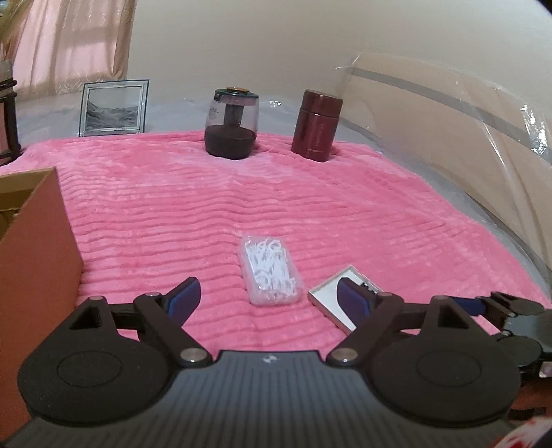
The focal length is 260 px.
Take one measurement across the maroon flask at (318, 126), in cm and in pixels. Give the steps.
Actual size: about 10.9 cm
Endpoints: (296, 121), (335, 131)
Size in pixels = sqrt((335 - 296)^2 + (131 - 121)^2) = 40 px
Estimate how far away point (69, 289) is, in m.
0.191
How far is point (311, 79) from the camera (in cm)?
131.5
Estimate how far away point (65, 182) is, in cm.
35.9
